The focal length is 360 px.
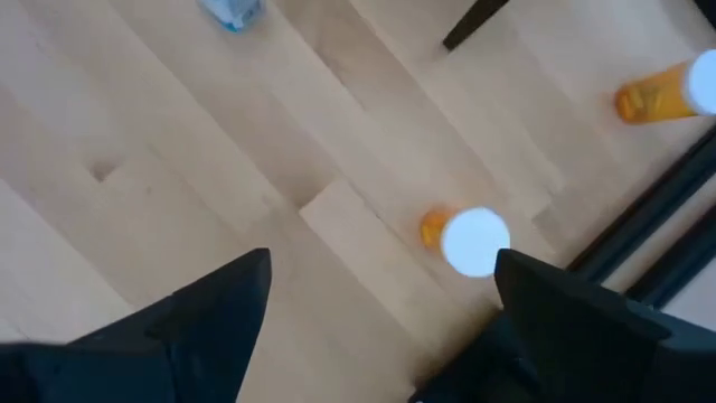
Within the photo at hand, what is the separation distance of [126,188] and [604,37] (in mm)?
404

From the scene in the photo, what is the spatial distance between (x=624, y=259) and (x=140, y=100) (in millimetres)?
405

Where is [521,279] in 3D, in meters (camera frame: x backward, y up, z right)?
(-0.098, -0.022, 0.045)

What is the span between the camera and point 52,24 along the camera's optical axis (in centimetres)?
26.3

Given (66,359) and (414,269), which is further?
(414,269)

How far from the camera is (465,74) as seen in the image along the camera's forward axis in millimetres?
291

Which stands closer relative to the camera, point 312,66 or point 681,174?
point 312,66

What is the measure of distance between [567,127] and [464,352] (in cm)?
20.4

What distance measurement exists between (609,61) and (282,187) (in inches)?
11.49

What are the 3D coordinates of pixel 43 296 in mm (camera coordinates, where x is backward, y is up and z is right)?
(-270, -74, -238)

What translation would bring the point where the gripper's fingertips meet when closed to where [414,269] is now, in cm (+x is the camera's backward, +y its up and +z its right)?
(-18.5, -3.9, 3.6)

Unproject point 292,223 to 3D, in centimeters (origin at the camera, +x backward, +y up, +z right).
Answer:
(-28.4, -2.0, -5.1)

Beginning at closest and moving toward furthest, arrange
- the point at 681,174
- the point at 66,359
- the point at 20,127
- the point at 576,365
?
the point at 66,359 < the point at 576,365 < the point at 20,127 < the point at 681,174

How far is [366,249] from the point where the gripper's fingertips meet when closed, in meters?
0.182

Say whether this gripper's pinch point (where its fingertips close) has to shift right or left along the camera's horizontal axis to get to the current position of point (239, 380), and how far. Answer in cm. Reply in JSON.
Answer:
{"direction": "left", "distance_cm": 3.8}

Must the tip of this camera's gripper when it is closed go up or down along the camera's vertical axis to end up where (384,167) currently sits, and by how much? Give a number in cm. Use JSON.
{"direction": "up", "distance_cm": 4.3}

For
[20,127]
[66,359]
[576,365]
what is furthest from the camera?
[20,127]

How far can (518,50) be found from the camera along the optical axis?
0.294m

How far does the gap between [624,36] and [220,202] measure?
360mm

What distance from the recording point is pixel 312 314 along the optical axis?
0.289 metres

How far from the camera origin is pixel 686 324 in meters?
0.061

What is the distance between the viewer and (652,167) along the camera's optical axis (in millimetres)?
310

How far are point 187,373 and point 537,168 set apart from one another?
0.996 feet

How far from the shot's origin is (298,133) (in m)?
0.281

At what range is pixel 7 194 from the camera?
0.265m

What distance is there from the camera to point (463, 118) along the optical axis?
0.292 metres

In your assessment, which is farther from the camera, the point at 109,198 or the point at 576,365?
the point at 109,198
